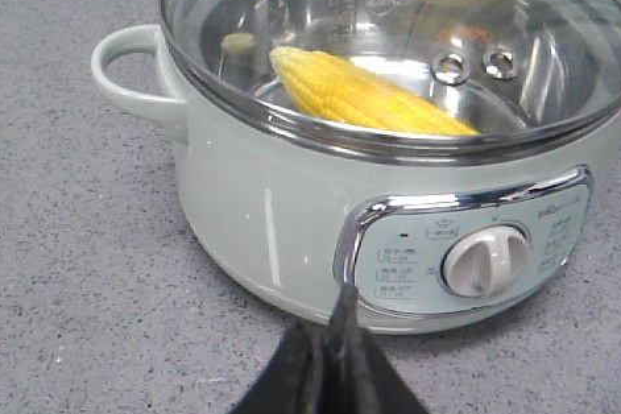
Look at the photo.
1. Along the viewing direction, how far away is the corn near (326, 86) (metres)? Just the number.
0.363
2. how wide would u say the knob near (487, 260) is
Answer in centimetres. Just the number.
3.9
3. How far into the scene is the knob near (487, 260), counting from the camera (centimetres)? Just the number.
27.4
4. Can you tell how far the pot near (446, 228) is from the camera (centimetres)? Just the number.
26.7
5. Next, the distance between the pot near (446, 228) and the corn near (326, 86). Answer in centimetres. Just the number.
13.4
